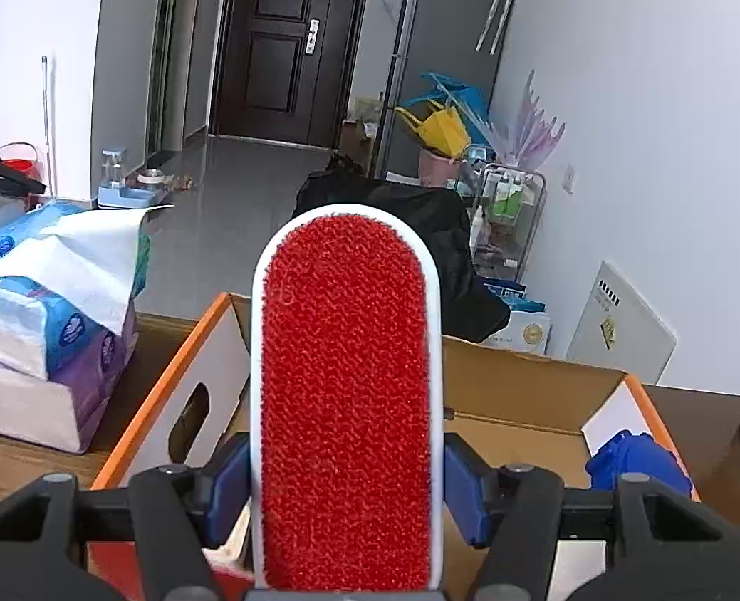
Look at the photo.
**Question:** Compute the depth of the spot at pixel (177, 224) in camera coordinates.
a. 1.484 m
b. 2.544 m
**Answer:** b. 2.544 m

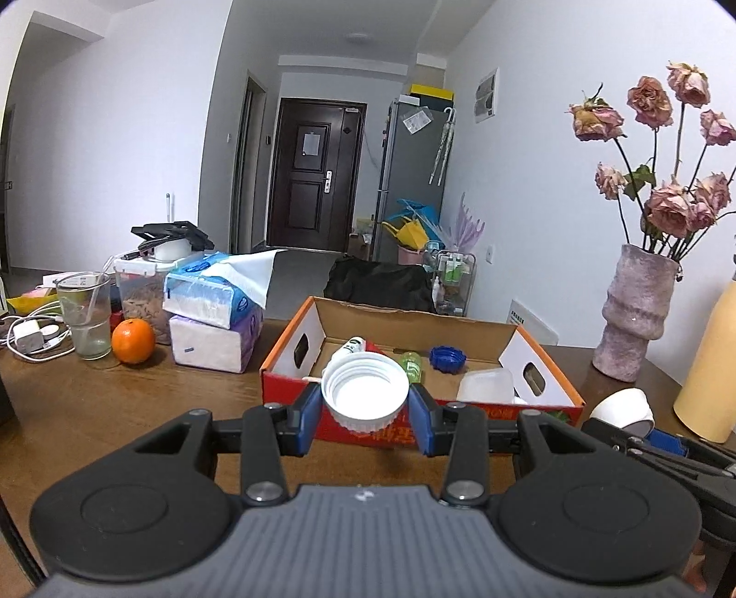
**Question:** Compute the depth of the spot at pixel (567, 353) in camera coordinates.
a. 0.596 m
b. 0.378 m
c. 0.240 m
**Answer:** a. 0.596 m

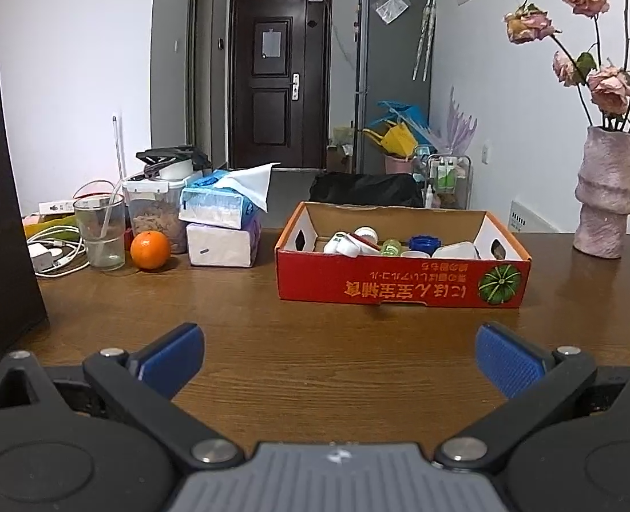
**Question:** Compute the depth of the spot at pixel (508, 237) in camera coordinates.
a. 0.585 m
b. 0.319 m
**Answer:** a. 0.585 m

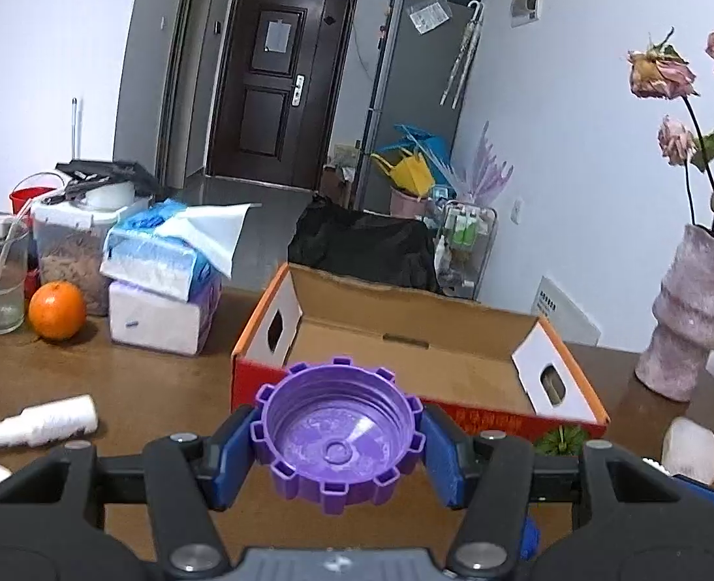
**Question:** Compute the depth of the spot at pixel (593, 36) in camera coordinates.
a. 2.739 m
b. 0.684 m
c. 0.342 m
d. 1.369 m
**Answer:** d. 1.369 m

